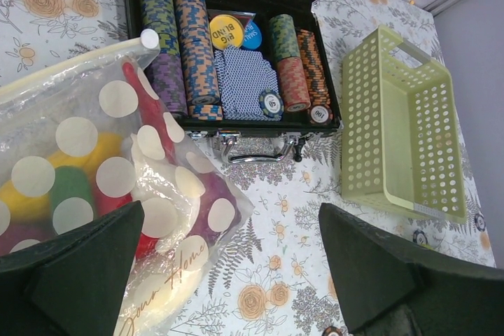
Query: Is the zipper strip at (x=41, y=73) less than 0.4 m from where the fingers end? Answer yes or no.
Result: yes
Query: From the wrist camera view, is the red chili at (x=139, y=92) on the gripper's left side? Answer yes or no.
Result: yes
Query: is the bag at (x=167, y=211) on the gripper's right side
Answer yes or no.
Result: no
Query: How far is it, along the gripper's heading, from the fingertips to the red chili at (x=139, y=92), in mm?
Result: approx. 124 mm
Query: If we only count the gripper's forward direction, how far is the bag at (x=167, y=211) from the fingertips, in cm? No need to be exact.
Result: approx. 4 cm
